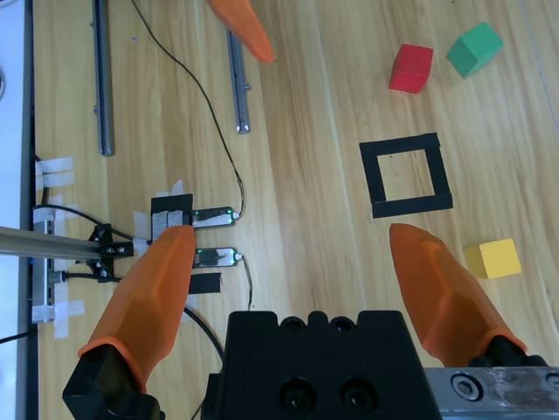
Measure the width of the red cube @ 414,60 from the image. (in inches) about 1.8 in
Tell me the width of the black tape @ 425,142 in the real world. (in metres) about 0.101 m
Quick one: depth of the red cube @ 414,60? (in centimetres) about 42.5 cm
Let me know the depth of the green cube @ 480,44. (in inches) about 16.6 in
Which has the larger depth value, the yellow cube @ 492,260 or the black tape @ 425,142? the black tape
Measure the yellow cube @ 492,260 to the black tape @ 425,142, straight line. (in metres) about 0.168 m
